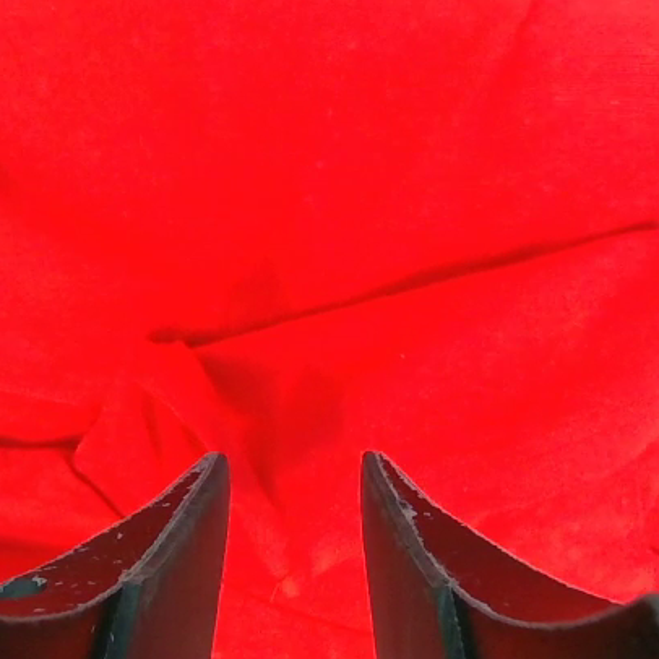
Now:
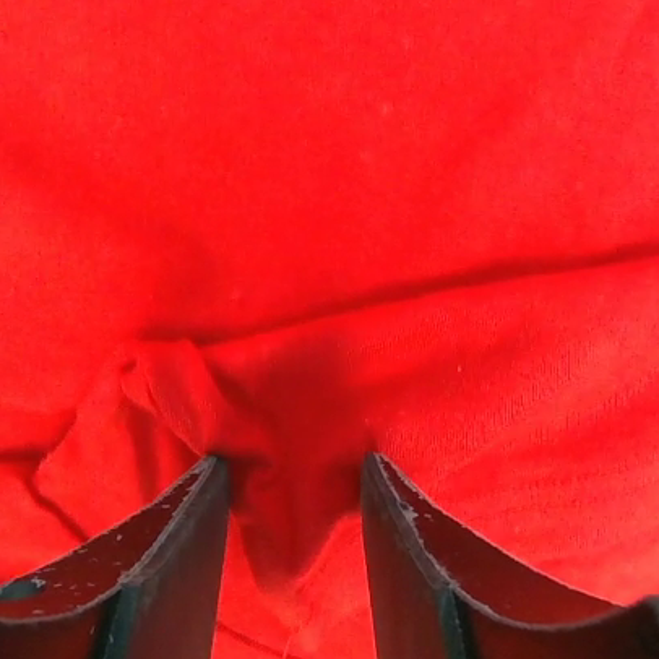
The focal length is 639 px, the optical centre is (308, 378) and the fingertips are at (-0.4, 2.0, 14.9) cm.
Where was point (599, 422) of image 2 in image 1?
[520, 395]
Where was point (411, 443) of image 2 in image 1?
[372, 422]
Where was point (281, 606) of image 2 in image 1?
[269, 561]
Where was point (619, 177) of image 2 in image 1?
[509, 196]
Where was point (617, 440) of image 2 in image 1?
[536, 409]
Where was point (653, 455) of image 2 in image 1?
[569, 420]
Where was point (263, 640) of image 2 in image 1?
[260, 596]
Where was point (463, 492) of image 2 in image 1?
[418, 461]
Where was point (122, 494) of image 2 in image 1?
[143, 471]
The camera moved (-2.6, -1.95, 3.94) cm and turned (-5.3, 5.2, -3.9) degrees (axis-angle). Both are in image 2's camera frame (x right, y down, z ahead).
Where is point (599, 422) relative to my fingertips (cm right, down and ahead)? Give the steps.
In image 1: (520, 395)
Lens distortion: small
With the camera's turn undone = (520, 395) rotated by (5.3, -5.2, 3.9) degrees = (458, 348)
Parallax in x = 458 - 599 = -141 px
Pixels from centre = 458 - 308 = 150 px
Depth = (focal length * move right - pixels from centre * move ahead) / parallax = (639 * (-2.6) - 150 * 3.94) / (-141) = (-1661.4 - 591) / (-141) = -2252.4 / (-141) = 16.0 cm
Right of the camera = (x - centre x) * depth / focal length = (599 - 308) * 16.0 / 639 = 7.3 cm
Down from the camera = (y - centre y) * depth / focal length = (422 - 378) * 16.0 / 639 = 1.1 cm
Offset = (right, down, depth) - fingertips = (7.3, 1.1, 16.0) - (-0.4, 2.0, 14.9) = (7.7, -0.9, 1.1) cm
Is that point where the fingertips would close? no
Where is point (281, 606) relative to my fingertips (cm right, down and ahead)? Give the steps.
In image 1: (269, 561)
Lens distortion: small
With the camera's turn undone = (269, 561) rotated by (5.3, -5.2, 3.9) degrees = (202, 495)
Parallax in y = 495 - 606 = -111 px
Pixels from centre = 495 - 378 = 117 px
Depth = (focal length * move down - pixels from centre * move ahead) / parallax = (639 * (-1.95) - 117 * 3.94) / (-111) = (-1246.05 - 460.98) / (-111) = -1707.03 / (-111) = 15.4 cm
Right of the camera = (x - centre x) * depth / focal length = (281 - 308) * 15.4 / 639 = -0.7 cm
Down from the camera = (y - centre y) * depth / focal length = (606 - 378) * 15.4 / 639 = 5.5 cm
Offset = (right, down, depth) - fingertips = (-0.7, 5.5, 15.4) - (-0.4, 2.0, 14.9) = (-0.3, 3.5, 0.5) cm
Is that point where the fingertips would close? no
